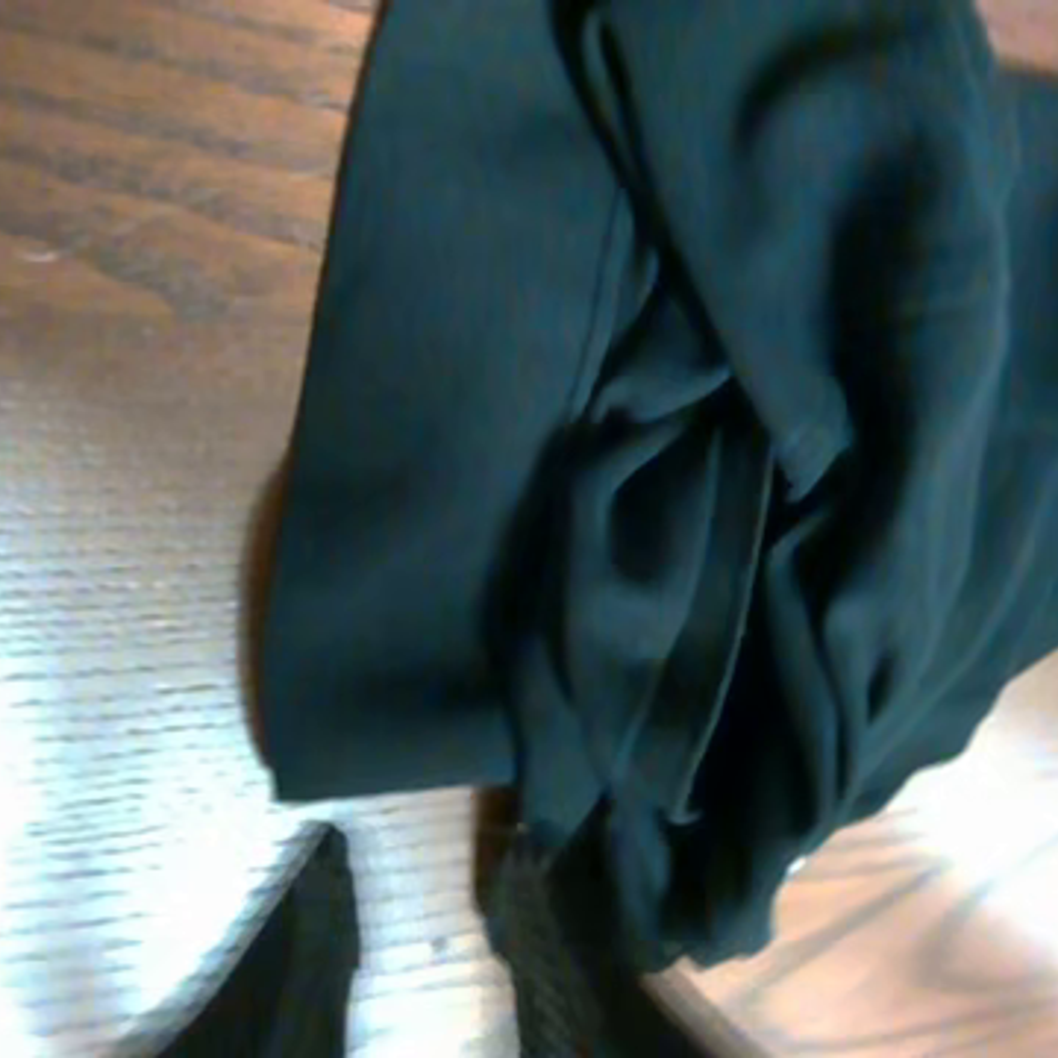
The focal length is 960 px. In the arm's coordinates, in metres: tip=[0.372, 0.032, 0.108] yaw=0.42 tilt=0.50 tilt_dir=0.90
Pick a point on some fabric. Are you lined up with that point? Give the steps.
Fabric: at (839, 362)
Where the gripper would land: (177, 570)
Error right in the picture ≈ 0.160 m
Error up in the picture ≈ 0.041 m
Picture right, in the arm's axes = (cos(yaw), sin(yaw)) = (cos(0.42), sin(0.42)) = (0.913, 0.408)
Picture up, in the arm's axes = (-sin(yaw), cos(yaw)) = (-0.408, 0.913)
Move = error right × picture right + error up × picture up = 0.160 × (0.913, 0.408) + 0.041 × (-0.408, 0.913) = (0.129, 0.103) m
Target = tip + move = (0.372, 0.032) + (0.129, 0.103) = (0.501, 0.135) m
Distance to move = √(0.129² + 0.103²) = 0.165 m
Lined up (within 0.02 m)? 0.165 ≥ 0.02, so no
